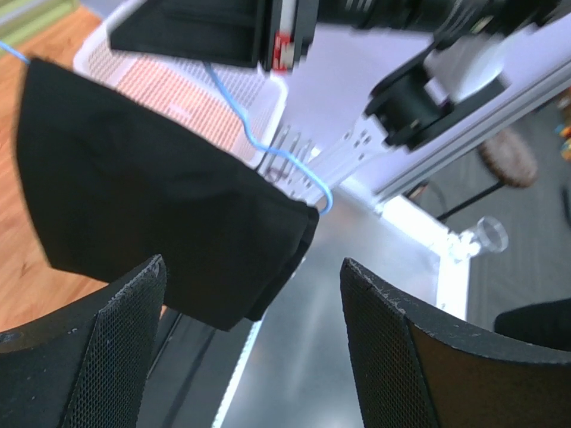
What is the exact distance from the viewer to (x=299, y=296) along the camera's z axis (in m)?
0.732

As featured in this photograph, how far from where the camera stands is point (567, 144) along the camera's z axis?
155.26 inches

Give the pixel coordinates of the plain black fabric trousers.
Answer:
(146,214)

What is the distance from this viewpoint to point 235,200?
29.0 centimetres

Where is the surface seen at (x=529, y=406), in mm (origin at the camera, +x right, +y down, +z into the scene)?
(32, 26, 53)

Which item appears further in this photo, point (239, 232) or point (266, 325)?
point (266, 325)

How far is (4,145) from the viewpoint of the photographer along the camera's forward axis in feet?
1.894

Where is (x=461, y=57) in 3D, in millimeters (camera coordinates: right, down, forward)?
(165, -147, 376)

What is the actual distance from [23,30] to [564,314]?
161.0 cm

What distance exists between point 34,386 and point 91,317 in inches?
1.08

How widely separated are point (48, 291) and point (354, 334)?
54.3cm

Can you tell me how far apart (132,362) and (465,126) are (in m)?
0.787

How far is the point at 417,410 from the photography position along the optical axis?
0.266 feet

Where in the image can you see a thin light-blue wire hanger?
[255,144]

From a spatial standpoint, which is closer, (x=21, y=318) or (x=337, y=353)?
(x=21, y=318)

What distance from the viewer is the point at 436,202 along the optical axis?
2468 millimetres

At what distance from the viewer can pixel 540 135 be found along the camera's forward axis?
3807 millimetres

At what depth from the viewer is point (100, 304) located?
0.094m

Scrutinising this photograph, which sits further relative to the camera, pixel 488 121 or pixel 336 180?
pixel 488 121
